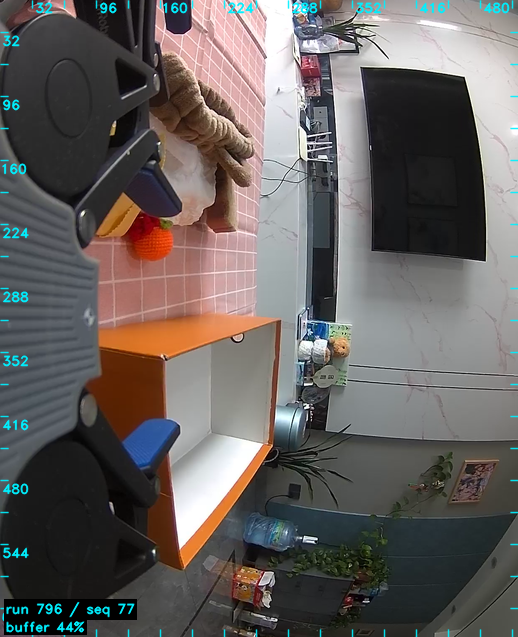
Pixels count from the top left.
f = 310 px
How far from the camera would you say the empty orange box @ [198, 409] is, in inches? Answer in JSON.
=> {"estimate_in": 19.1}
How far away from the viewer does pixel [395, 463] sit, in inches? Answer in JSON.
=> {"estimate_in": 74.6}
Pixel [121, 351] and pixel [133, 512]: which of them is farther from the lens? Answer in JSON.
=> {"estimate": "pixel [121, 351]"}
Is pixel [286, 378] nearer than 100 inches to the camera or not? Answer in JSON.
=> {"estimate": true}
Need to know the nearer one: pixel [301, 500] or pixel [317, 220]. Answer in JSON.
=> {"estimate": "pixel [317, 220]"}
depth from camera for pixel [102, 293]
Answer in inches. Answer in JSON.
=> {"estimate_in": 10.9}
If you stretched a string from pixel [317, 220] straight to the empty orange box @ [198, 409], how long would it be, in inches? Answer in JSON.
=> {"estimate_in": 61.6}
